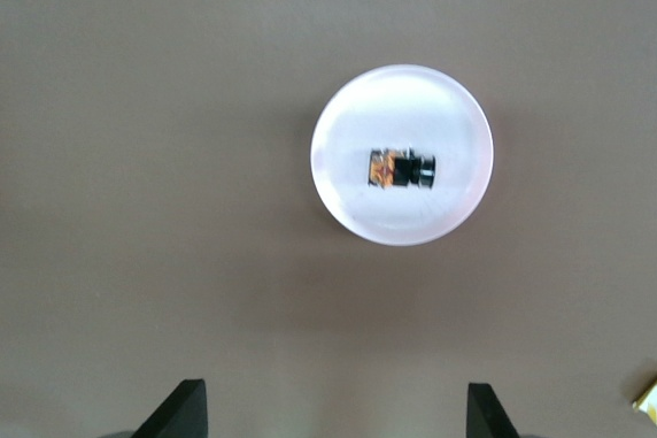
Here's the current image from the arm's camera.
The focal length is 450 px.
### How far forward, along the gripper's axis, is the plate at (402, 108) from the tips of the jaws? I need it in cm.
approximately 30.2 cm

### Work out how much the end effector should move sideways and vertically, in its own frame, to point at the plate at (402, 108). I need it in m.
right by 0.046 m, up by 0.150 m

